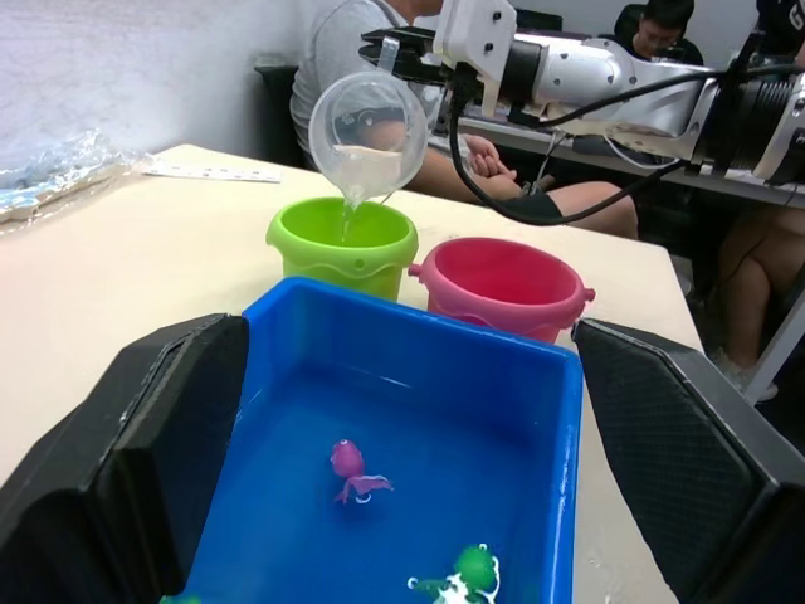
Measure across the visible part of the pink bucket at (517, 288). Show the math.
Real size: about 11.3 cm
Edge pixels: (423, 265), (584, 305)
Size in pixels = sqrt((584 - 423)^2 + (305 - 265)^2) = 166 px
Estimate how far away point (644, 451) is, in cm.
7.4
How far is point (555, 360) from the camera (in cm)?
28.9
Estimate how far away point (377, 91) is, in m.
0.363
